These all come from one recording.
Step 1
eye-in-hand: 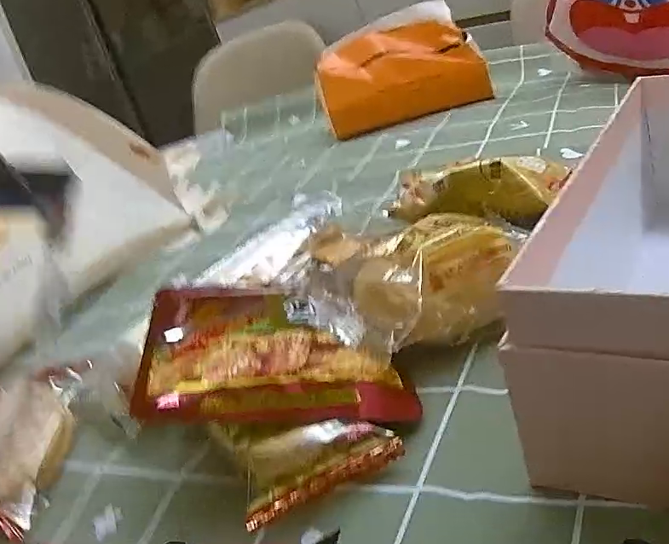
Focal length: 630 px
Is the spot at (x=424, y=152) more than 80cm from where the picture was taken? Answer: No
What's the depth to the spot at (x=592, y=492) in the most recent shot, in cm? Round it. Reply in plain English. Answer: I'd estimate 16cm.
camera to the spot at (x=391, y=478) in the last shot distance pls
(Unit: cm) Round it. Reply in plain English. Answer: 19cm or so.
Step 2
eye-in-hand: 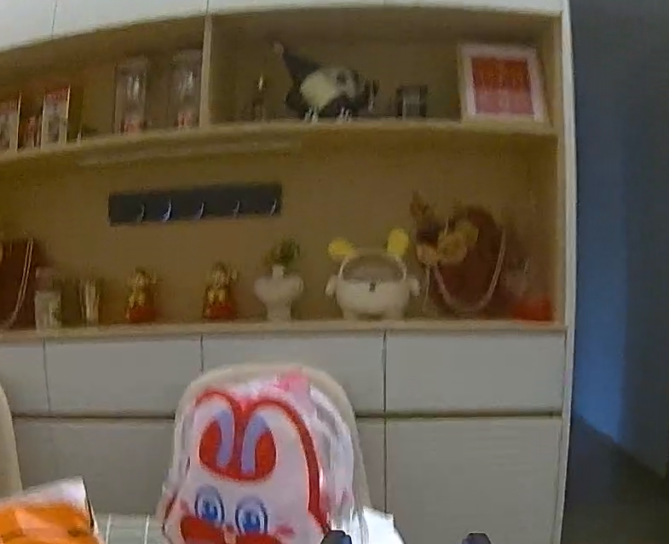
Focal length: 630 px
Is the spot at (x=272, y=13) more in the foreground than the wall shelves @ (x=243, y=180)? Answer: Yes
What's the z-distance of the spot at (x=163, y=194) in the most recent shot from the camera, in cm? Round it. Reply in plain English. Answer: The camera is 173cm from the spot at (x=163, y=194) in the most recent shot.
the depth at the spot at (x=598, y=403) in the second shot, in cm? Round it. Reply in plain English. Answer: The spot at (x=598, y=403) in the second shot sits about 298cm away.
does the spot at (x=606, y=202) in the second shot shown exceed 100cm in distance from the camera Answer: Yes
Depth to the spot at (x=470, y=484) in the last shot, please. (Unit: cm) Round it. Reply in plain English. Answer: About 140cm.
